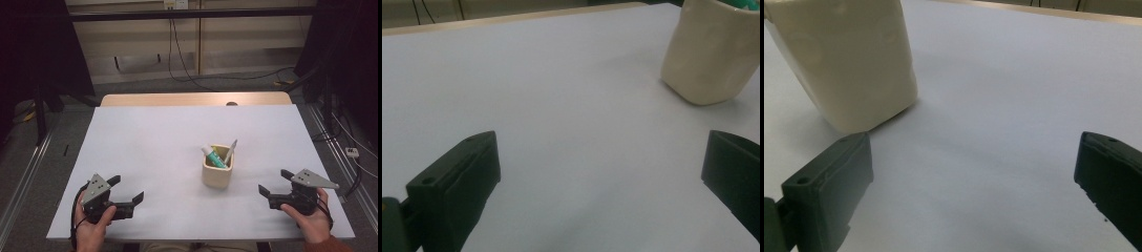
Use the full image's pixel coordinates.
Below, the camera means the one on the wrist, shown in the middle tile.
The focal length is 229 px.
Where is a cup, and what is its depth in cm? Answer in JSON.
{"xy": [722, 50], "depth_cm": 21.9}
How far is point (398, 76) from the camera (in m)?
0.265
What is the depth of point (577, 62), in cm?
32.8
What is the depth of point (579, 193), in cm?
17.3
